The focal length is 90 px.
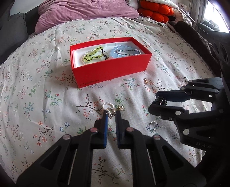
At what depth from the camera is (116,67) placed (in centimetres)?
17.7

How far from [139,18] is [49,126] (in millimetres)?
856

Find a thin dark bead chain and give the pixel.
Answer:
(129,52)

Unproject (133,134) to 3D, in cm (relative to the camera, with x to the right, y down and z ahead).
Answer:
(2.0, 4.0, 7.1)

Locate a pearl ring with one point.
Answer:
(108,105)

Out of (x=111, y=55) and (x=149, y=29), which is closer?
(x=111, y=55)

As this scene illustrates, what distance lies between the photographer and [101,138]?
7.2 centimetres

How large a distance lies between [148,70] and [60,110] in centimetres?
23.2

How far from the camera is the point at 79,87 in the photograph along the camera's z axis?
181 mm

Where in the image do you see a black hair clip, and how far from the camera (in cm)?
(160, 99), 12.1 cm

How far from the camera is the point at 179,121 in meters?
0.071

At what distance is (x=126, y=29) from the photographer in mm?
345

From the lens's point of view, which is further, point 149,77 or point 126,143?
point 149,77

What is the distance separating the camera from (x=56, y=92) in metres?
0.166

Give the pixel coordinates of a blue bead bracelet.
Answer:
(116,50)

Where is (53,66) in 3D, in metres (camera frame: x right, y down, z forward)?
(-0.166, -0.070, 0.208)

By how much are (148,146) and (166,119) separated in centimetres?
5.1

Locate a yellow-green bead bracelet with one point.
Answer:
[93,55]

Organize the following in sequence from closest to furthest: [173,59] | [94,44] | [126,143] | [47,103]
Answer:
[126,143], [47,103], [94,44], [173,59]

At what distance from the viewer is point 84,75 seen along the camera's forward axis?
0.159 metres

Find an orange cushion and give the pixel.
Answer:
(155,11)

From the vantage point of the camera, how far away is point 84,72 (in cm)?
15.4
